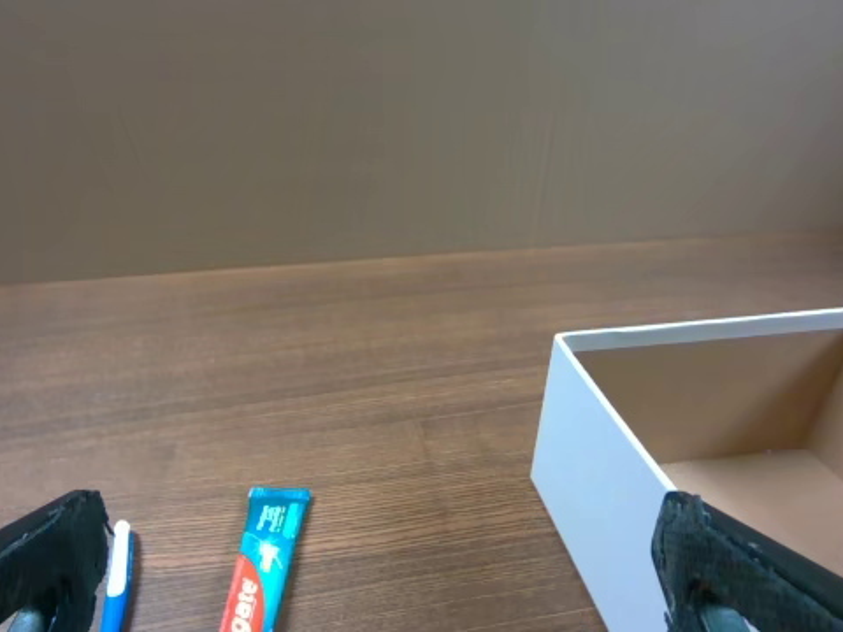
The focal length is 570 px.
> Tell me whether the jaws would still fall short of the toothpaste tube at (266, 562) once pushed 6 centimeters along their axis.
yes
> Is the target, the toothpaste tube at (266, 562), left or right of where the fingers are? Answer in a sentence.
From the hand's current position, the toothpaste tube at (266, 562) is to the left.
